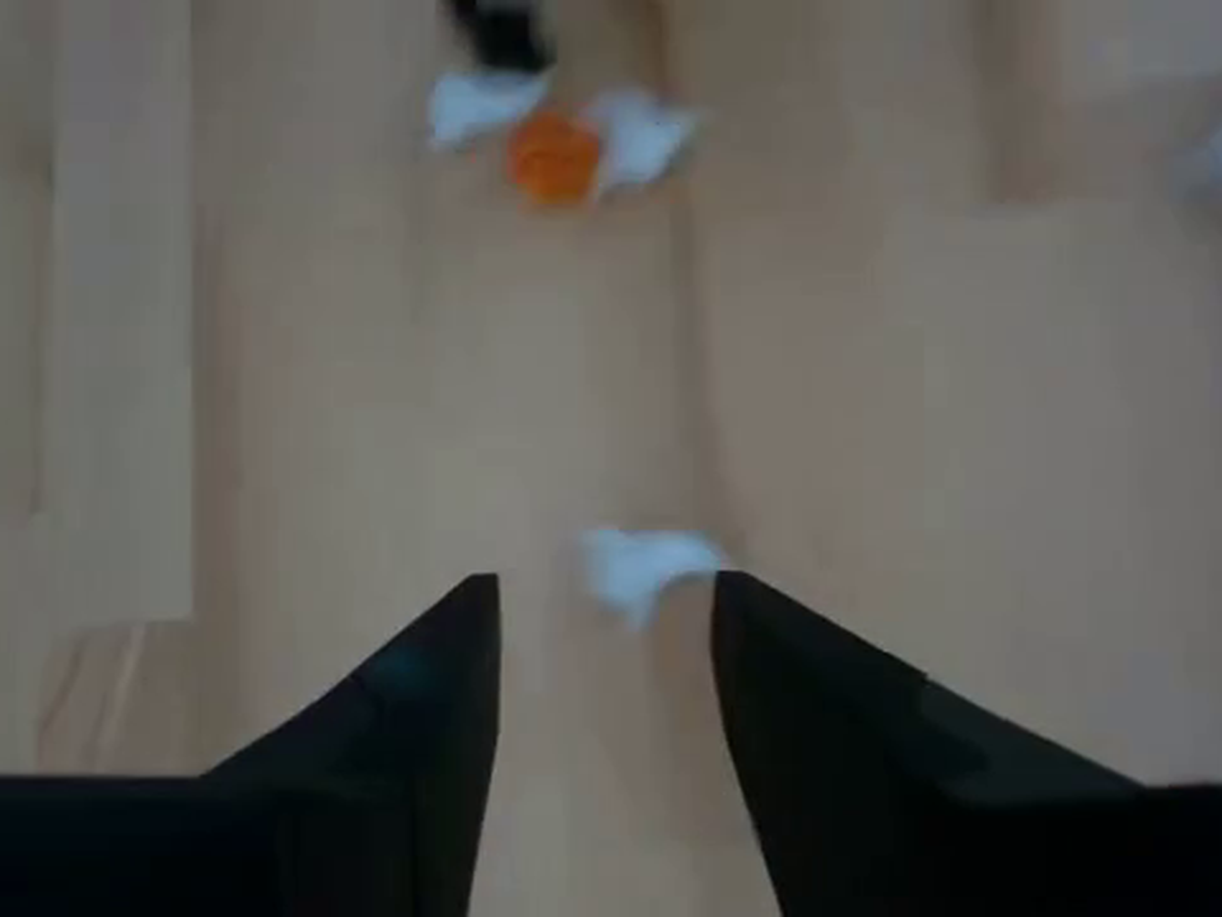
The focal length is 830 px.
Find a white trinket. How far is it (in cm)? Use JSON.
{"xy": [650, 566], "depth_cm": 19.0}
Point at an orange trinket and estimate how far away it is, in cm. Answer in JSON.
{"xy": [548, 159], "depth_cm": 21.6}
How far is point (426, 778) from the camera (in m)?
0.064
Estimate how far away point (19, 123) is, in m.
0.252
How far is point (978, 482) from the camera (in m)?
0.185
